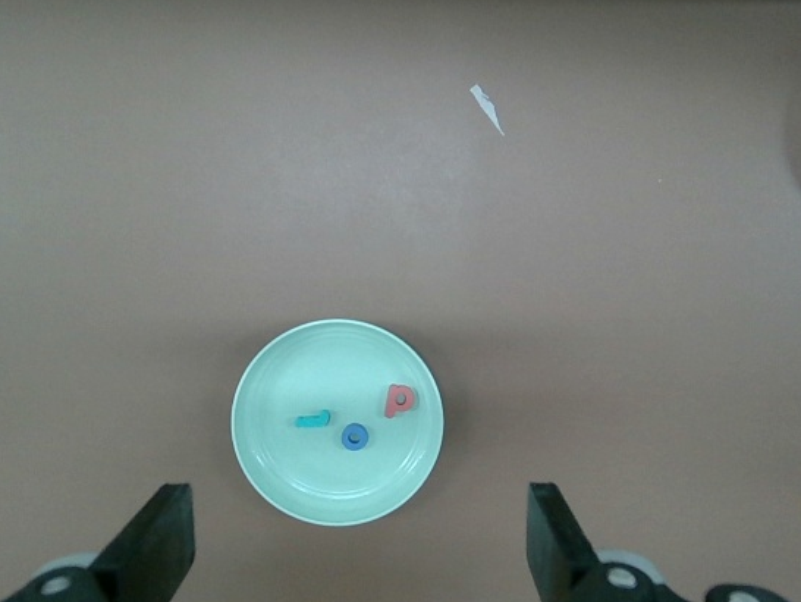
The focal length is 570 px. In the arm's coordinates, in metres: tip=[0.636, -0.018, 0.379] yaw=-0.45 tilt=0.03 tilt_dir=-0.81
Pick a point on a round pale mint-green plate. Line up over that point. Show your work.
Round pale mint-green plate: at (339, 366)
Where the gripper would land: (377, 306)
Error right in the image ≈ -0.037 m
Error up in the image ≈ -0.057 m
Image right, in the arm's axes = (cos(yaw), sin(yaw)) = (cos(-0.45), sin(-0.45)) = (0.900, -0.435)
Image up, in the arm's axes = (-sin(yaw), cos(yaw)) = (0.435, 0.900)
Move = error right × image right + error up × image up = -0.037 × (0.900, -0.435) + (-0.057) × (0.435, 0.900) = (-0.058, -0.035) m
Goal = tip + move = (0.636, -0.018) + (-0.058, -0.035) = (0.578, -0.053) m
Distance to move = √((-0.058)² + (-0.035)²) = 0.068 m
Lined up to begin with (within 0.02 m)? 0.068 ≥ 0.02, so no
